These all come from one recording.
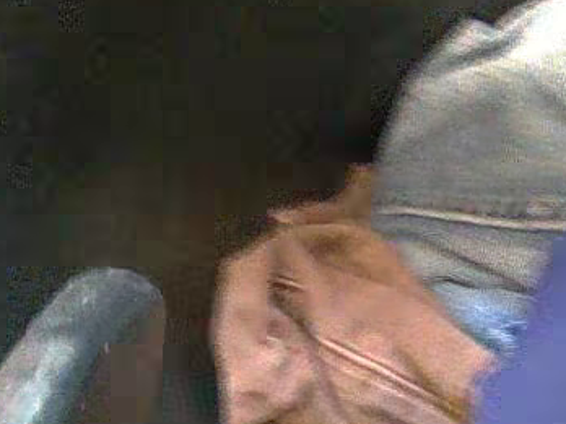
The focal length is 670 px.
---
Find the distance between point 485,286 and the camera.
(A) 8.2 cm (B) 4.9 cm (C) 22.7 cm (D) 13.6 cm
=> (C)
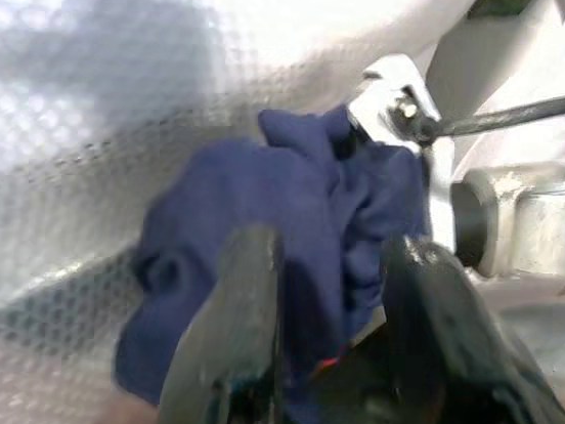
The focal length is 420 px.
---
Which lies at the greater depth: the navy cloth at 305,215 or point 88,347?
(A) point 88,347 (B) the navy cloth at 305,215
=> (A)
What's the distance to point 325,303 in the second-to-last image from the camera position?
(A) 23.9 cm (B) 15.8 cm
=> (A)
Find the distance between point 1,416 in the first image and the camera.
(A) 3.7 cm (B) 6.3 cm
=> (B)
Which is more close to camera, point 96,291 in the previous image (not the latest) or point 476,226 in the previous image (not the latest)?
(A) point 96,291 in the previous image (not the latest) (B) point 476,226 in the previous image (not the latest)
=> (A)
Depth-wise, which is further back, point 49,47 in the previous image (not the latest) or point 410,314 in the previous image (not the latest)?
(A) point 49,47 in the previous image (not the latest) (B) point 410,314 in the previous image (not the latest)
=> (B)
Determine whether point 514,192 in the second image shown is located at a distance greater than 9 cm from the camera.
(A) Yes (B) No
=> (A)
